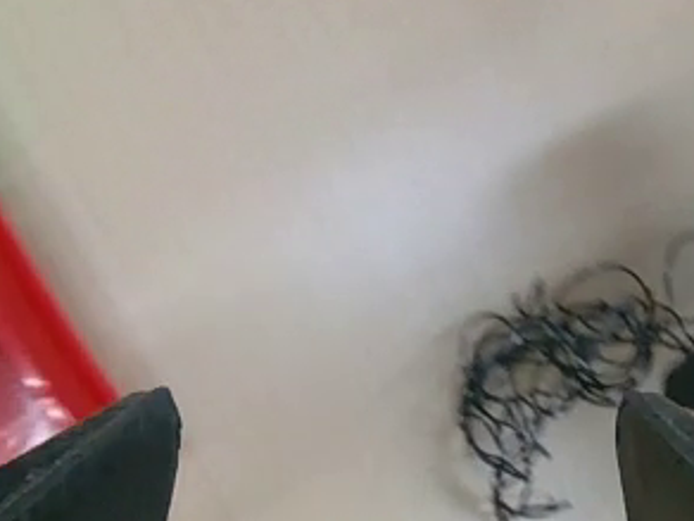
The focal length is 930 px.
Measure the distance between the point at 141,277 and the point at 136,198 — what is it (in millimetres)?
30

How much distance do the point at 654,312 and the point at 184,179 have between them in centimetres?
20.6

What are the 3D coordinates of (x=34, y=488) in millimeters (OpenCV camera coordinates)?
(-34, 25, 103)

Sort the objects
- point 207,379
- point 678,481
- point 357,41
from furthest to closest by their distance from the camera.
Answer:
point 357,41
point 207,379
point 678,481

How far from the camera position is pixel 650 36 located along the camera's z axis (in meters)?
0.413

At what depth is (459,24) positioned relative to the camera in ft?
1.299

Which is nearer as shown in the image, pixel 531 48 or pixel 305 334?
pixel 305 334

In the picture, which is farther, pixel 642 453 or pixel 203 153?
pixel 203 153

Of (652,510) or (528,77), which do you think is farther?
(528,77)

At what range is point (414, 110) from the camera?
0.388 meters

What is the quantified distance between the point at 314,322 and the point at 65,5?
15.3 cm

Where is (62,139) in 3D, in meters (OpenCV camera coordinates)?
(-0.105, -0.045, 0.360)

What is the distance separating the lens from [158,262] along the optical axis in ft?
1.182

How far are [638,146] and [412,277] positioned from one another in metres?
0.120

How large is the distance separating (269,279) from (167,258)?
3.9cm

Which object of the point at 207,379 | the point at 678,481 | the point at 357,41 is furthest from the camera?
the point at 357,41

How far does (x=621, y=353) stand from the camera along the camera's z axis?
391mm

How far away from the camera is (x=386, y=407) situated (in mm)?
370

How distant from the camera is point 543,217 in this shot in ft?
1.287

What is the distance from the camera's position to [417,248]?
38.0 cm

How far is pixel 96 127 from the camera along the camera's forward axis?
363 mm

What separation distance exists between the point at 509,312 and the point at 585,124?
9.0 centimetres

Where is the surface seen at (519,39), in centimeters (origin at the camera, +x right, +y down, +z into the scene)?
(7.5, -9.5, 40.0)
